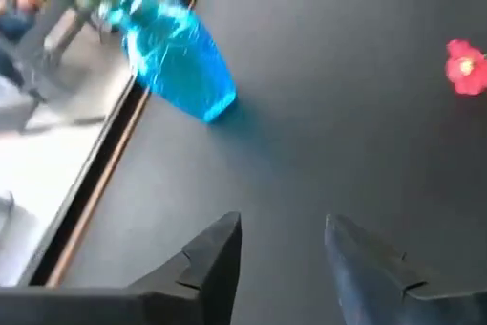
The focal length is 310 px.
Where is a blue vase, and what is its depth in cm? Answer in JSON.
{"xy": [180, 57], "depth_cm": 25.9}
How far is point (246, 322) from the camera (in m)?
0.20
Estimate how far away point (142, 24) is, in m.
0.24
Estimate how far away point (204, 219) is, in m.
0.26
